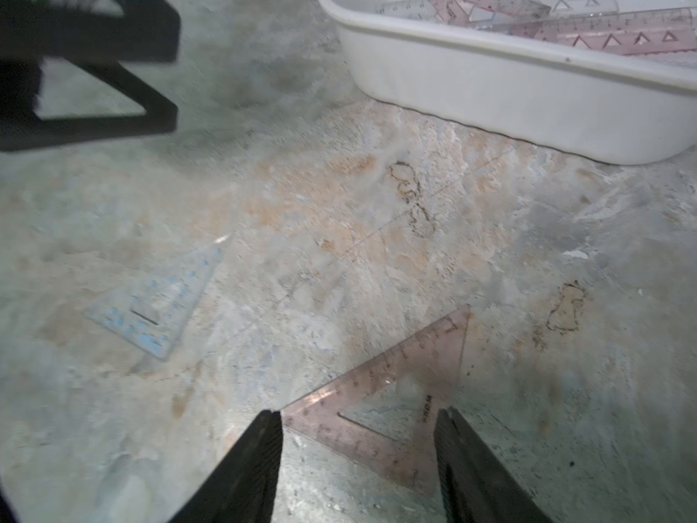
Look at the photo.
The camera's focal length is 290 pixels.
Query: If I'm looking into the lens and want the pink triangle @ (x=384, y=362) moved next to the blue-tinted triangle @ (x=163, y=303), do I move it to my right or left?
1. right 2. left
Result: 1
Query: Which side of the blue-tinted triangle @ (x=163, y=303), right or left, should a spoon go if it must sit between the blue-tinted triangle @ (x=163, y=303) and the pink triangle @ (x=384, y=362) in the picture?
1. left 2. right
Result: 2
